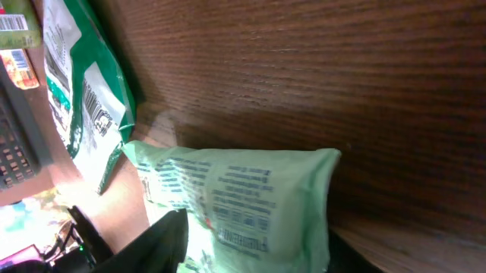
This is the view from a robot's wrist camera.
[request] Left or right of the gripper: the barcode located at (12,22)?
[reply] left
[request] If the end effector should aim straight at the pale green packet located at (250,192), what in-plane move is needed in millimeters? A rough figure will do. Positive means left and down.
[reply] -3, -24
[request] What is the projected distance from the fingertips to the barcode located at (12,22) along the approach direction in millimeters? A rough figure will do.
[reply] 200
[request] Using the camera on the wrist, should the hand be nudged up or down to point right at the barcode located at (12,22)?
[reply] up
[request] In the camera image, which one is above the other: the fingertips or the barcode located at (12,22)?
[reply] the barcode located at (12,22)
